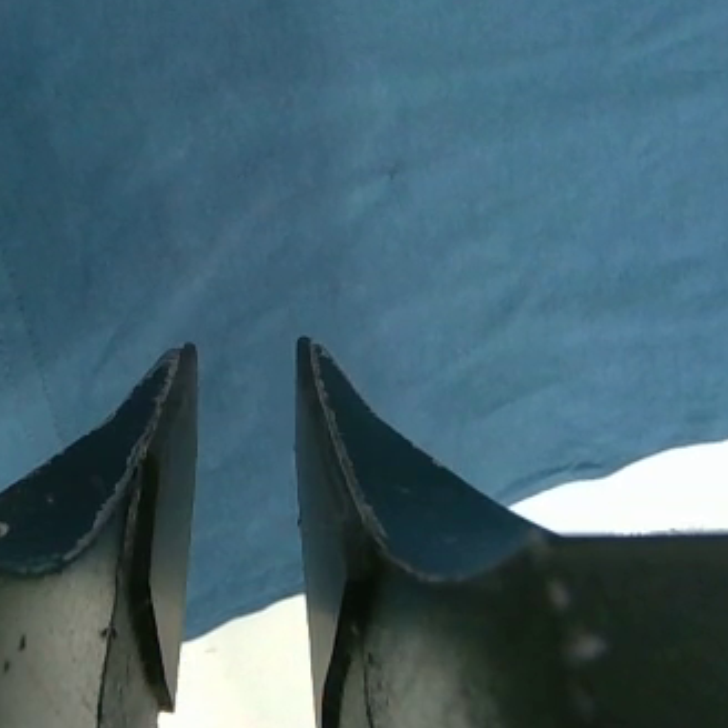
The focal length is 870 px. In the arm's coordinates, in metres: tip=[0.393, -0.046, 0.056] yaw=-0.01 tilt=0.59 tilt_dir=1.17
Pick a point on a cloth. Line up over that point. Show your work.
Cloth: pixel (498, 58)
Spot straight below the gripper: (193, 274)
Error right in the picture ≈ 0.070 m
Error up in the picture ≈ 0.045 m
Picture right, in the arm's axes = (cos(yaw), sin(yaw)) = (cos(-0.01), sin(-0.01)) = (1.000, -0.010)
Picture up, in the arm's axes = (-sin(yaw), cos(yaw)) = (0.010, 1.000)
Move = error right × picture right + error up × picture up = 0.070 × (1.000, -0.010) + 0.045 × (0.010, 1.000) = (0.070, 0.044) m
Goal = tip + move = (0.393, -0.046) + (0.070, 0.044) = (0.463, -0.002) m
Distance to move = √(0.070² + 0.044²) = 0.083 m
Lined up before moving (within 0.02 m)? 0.083 ≥ 0.02, so no
